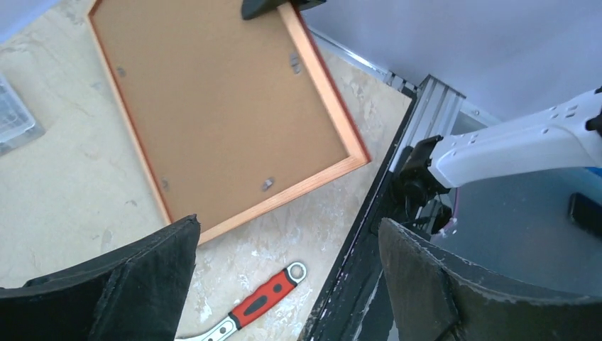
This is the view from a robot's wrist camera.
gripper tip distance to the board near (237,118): 257 mm.
